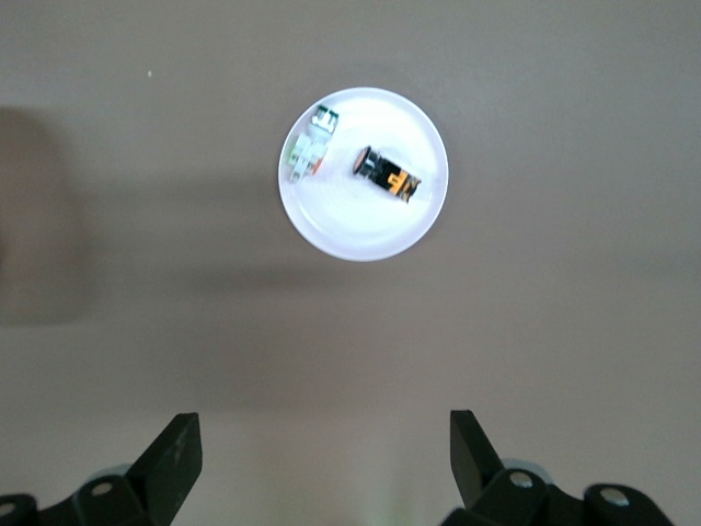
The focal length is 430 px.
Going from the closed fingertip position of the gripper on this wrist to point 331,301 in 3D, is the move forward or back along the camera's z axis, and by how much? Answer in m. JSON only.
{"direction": "forward", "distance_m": 0.356}

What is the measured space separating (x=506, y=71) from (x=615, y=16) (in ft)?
0.39

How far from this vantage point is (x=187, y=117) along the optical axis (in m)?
0.46

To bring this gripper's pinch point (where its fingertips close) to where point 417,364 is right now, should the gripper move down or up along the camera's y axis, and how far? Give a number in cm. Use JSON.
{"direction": "down", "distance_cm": 6.8}

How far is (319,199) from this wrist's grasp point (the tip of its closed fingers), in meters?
0.35

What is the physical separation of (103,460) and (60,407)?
0.10 meters

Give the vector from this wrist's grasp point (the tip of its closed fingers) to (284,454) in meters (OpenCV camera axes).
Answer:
(-0.084, 0.202, 0.419)

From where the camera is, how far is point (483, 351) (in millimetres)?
536

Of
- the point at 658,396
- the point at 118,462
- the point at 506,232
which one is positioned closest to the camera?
the point at 506,232

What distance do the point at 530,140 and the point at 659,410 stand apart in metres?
0.40

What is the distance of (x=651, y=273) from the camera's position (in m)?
0.51

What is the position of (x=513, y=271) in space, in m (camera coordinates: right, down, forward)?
(0.192, 0.008, 0.506)

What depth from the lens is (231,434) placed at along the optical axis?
1.883 ft

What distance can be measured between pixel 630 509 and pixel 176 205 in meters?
0.49

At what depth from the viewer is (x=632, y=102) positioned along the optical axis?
0.45m

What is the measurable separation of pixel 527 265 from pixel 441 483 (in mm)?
331

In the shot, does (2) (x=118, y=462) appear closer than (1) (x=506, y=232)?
No

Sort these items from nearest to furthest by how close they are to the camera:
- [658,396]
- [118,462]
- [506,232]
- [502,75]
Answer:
[502,75] < [506,232] < [658,396] < [118,462]

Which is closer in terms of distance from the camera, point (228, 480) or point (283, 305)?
point (283, 305)

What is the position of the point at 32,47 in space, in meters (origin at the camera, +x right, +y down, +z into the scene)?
(-0.338, -0.228, 0.443)

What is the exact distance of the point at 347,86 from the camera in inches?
17.80

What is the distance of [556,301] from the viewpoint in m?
0.52

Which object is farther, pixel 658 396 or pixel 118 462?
pixel 118 462

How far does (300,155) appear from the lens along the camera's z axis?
0.43 meters

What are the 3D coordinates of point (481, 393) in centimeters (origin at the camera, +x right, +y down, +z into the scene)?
(16.8, 16.9, 55.2)

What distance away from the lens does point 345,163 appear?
18.54 inches

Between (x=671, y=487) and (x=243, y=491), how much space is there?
0.60 metres
